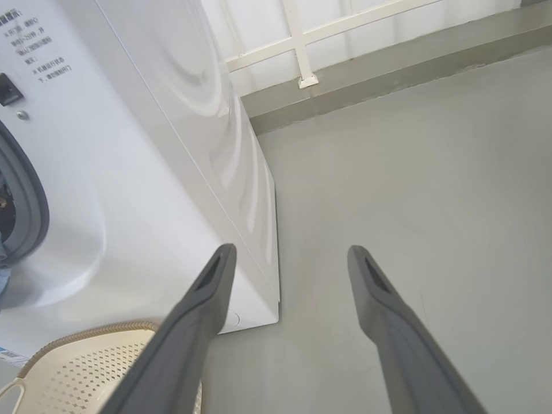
(1) Which is the closer of the two, the gasket at (30, 190) or the white wall at (261, 22)? Answer in JSON.
Solution: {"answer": "gasket"}
(2) What's the depth of the surface at (514, 278) in this frame (millimeters)? Answer in JSON.
Solution: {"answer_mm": 389}
(3) What's the camera's distance to the low grey ledge at (404, 57) (millimeters)? Answer in JSON.
Solution: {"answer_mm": 933}
